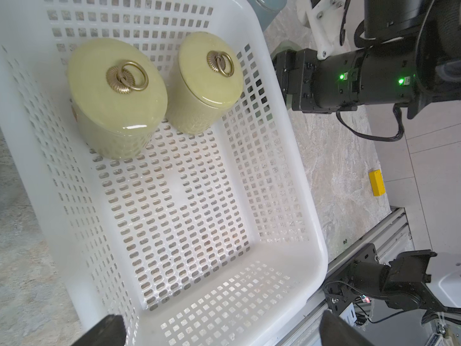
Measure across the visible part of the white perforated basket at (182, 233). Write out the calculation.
Real span ≈ 26.6 cm
Opposite edges: (35, 210), (287, 114)
Span in pixels = sqrt((287 - 35)^2 + (210 - 114)^2) = 270 px
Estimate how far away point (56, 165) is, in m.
0.175
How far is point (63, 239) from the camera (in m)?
0.150
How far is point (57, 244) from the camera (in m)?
0.148
